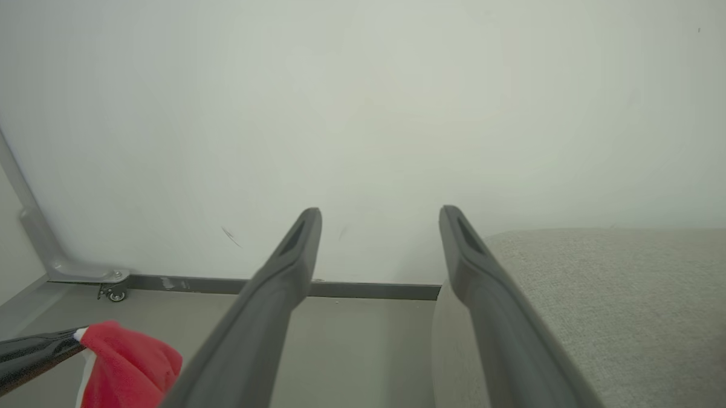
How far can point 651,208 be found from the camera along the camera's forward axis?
0.632 meters

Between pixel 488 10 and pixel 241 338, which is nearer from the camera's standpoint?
pixel 241 338

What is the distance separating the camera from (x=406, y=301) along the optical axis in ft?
2.603

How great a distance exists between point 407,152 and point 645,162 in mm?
480

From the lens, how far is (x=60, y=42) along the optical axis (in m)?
0.592

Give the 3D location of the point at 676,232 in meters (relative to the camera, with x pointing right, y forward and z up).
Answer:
(0.437, 0.396, -0.038)

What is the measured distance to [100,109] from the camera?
0.642 m

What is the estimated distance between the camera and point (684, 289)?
0.895 feet

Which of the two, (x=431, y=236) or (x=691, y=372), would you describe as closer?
(x=691, y=372)

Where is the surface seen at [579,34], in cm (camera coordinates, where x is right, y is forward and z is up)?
(36.0, 50.8, 28.3)

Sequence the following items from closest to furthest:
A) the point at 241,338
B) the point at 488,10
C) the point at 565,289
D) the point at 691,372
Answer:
the point at 241,338 < the point at 691,372 < the point at 565,289 < the point at 488,10

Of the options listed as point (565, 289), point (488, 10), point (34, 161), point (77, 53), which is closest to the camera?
point (565, 289)

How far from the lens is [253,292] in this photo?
78 millimetres

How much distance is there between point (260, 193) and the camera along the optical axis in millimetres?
696

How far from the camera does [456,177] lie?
642 millimetres

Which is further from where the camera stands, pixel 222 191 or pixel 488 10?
pixel 222 191

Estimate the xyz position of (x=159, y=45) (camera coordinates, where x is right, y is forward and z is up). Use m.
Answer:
(-0.382, 0.580, 0.297)

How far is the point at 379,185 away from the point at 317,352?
40.6 centimetres

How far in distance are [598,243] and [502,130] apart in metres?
0.294

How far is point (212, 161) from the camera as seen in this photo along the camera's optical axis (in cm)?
67.1

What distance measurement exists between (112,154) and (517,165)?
2.918ft

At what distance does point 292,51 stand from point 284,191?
0.281 metres

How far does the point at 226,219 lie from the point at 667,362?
0.779 m
